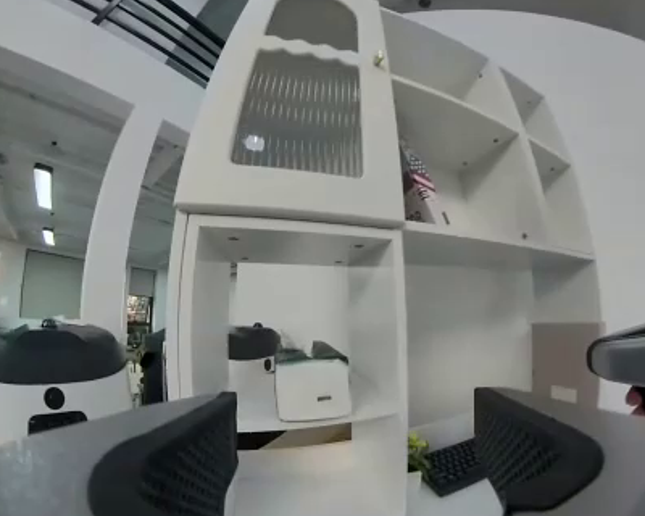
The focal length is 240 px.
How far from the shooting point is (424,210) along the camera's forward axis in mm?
454

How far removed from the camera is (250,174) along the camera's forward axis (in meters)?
0.297

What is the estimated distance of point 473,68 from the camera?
59.0 cm

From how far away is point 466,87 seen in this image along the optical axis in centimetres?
65.9

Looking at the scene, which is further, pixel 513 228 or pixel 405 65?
pixel 405 65

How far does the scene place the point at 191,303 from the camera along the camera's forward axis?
0.266 metres

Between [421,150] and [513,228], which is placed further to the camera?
[421,150]

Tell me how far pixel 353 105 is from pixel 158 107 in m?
1.718

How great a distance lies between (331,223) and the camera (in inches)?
12.70

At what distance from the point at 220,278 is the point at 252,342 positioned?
2.130ft

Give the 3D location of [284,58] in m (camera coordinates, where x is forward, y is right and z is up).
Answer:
(0.363, -0.073, 0.344)

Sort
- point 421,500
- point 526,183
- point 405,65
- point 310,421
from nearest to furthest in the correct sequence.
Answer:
point 310,421 → point 421,500 → point 526,183 → point 405,65

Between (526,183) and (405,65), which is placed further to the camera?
(405,65)

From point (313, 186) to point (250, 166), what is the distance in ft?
0.273

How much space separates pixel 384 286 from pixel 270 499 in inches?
18.11

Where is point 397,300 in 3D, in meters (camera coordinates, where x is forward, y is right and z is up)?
(0.313, 0.101, -0.057)

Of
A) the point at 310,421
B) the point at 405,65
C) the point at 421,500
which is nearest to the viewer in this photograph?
the point at 310,421

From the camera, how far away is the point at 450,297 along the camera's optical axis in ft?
2.567

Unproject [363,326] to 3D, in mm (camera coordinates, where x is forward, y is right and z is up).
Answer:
(421, 73, -124)

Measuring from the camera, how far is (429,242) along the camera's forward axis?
40.0 centimetres

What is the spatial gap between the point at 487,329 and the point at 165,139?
2.252m

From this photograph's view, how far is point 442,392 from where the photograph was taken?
703 mm

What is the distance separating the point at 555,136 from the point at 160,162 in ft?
8.593
